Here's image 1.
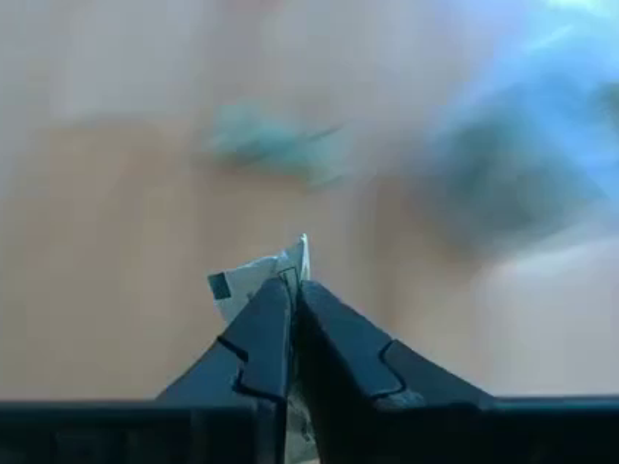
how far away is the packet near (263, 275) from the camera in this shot It's roughly 10.9 centimeters from the lens.
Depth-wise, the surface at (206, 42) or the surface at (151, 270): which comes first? That's the surface at (151, 270).
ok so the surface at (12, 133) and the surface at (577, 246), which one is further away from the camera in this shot The surface at (577, 246) is the more distant one.
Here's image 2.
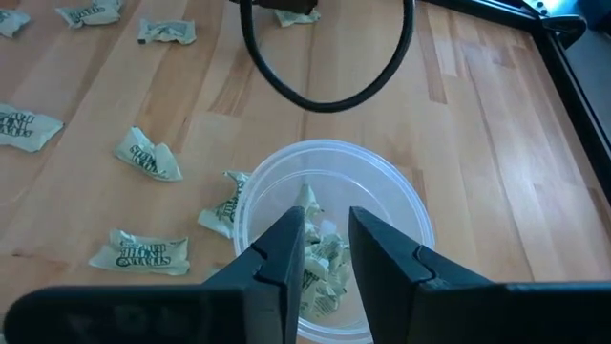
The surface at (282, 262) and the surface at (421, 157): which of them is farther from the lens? The surface at (421, 157), it's more distant.
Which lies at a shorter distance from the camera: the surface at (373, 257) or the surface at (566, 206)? Going with the surface at (373, 257).
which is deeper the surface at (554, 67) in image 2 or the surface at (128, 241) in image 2 The surface at (554, 67) in image 2 is the farther one.
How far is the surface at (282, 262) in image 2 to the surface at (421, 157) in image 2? About 27.1 centimeters.
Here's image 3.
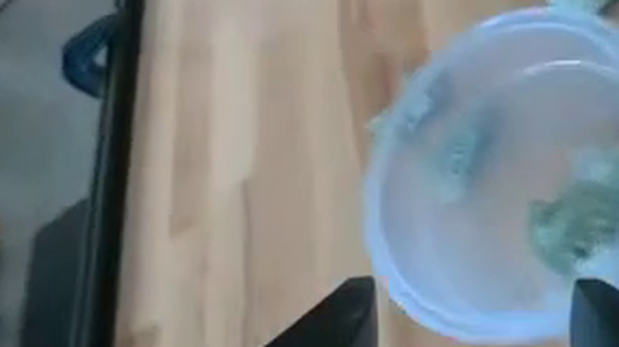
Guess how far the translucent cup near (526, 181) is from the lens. Maybe 29.4 centimeters.
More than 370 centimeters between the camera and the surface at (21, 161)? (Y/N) N.
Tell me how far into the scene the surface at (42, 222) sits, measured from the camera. 262.1 centimeters.
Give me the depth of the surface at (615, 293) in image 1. The camera is 26.7 centimeters from the surface at (615, 293) in image 1.
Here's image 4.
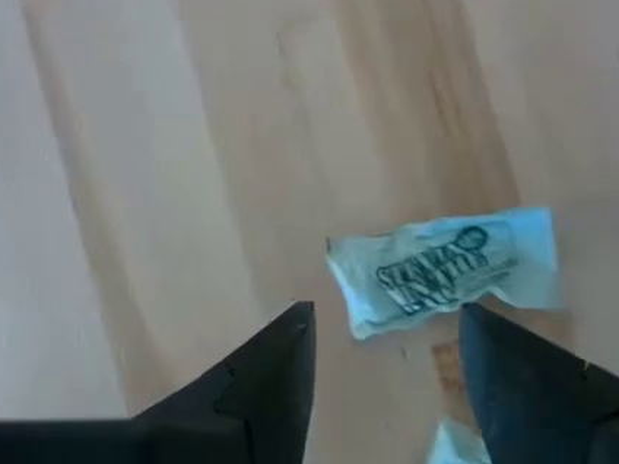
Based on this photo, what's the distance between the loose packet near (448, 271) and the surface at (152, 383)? I get 9.0 centimeters.
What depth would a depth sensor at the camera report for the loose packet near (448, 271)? About 12.1 centimeters.
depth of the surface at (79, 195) The surface at (79, 195) sits about 14.5 centimeters away.
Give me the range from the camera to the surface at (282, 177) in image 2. 18.3 centimeters from the camera.
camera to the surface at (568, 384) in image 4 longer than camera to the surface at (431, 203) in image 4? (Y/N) N.
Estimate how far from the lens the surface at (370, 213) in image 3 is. Close to 23.8 centimeters.
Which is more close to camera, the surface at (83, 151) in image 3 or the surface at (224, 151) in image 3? the surface at (224, 151) in image 3
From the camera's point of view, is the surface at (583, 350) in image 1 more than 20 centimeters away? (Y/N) Y.
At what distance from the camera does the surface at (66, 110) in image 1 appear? I'd estimate 16.5 centimeters.
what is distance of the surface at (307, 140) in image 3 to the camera It's roughly 41.2 centimeters from the lens.
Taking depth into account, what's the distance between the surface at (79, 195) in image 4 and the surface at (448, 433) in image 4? Approximately 12.4 centimeters.
